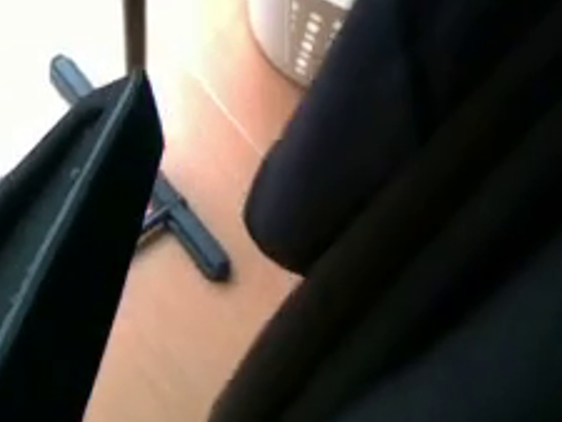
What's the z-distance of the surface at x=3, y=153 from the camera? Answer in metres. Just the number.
1.236
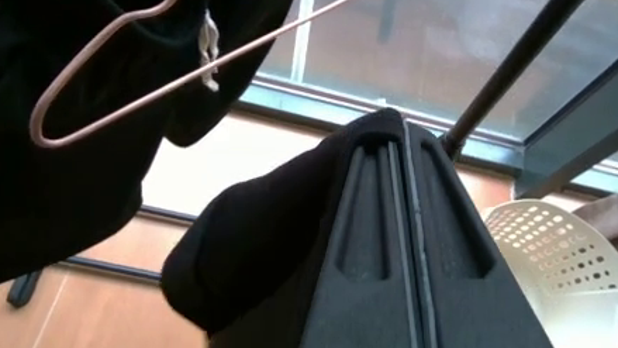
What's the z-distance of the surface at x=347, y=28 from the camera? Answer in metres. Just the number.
1.206
